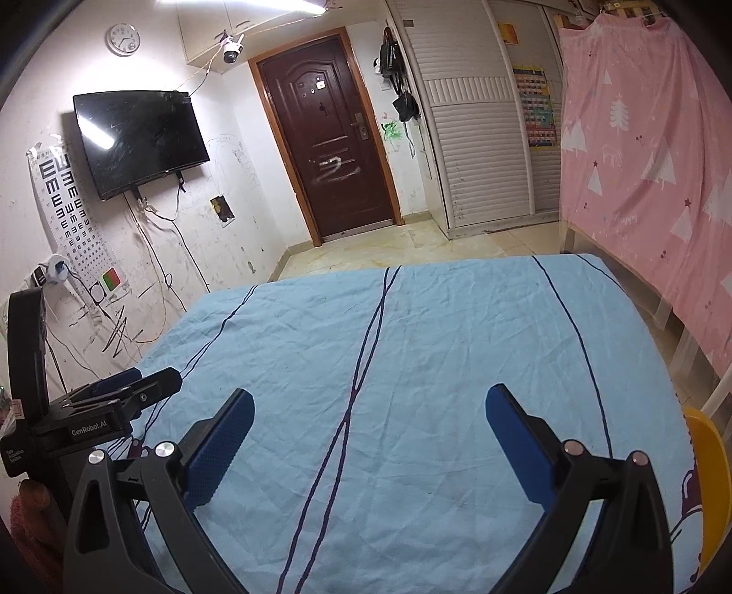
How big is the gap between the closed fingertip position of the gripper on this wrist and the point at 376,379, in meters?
0.07

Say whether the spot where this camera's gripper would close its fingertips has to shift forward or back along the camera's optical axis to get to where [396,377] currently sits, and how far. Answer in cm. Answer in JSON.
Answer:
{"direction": "forward", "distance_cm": 6.3}

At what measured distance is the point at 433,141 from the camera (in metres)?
1.64

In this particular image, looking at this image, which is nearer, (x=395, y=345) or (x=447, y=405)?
(x=447, y=405)

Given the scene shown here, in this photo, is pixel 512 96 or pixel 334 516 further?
pixel 512 96

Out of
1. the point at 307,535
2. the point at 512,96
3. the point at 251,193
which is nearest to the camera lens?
the point at 307,535

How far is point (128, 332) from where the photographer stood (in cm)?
80.9

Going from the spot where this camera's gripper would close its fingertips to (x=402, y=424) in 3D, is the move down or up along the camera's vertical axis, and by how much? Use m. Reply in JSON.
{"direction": "down", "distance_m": 0.032}

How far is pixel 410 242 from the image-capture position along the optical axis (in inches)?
87.19

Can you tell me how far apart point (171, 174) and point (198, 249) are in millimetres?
480

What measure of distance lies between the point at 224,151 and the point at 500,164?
210.4 cm

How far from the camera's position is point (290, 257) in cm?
270.1

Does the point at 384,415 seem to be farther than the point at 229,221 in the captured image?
No

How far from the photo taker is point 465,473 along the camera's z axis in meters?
0.12

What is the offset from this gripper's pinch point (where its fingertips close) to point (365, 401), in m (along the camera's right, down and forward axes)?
(-0.003, 0.024, 0.053)

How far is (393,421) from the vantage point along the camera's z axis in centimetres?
16.4

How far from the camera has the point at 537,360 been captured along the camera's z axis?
0.546 feet

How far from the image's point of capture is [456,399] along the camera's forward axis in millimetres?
165

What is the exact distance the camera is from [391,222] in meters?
2.63

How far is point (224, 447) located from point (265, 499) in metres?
0.08

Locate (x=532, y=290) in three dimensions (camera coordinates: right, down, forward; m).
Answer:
(0.150, -0.020, 0.223)

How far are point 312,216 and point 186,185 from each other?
1.41 metres

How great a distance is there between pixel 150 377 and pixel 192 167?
1.75 m

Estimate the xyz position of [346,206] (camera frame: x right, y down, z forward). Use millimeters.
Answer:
(-204, -1003, 2545)

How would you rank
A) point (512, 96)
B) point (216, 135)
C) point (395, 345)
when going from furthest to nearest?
point (216, 135)
point (512, 96)
point (395, 345)

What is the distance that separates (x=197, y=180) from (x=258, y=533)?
6.132 feet

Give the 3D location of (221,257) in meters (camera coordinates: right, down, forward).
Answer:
(-0.925, -0.344, 1.583)
